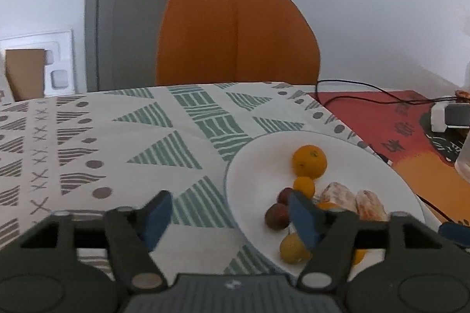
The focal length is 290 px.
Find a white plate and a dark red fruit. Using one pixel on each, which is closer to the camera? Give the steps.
White plate: at (259, 170), depth ≈ 28.7 cm
Dark red fruit: at (277, 216), depth ≈ 23.7 cm
Comparison: 23.7 < 28.7
Answer: dark red fruit
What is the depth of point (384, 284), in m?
0.05
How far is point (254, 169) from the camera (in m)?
0.28
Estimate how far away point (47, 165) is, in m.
0.26
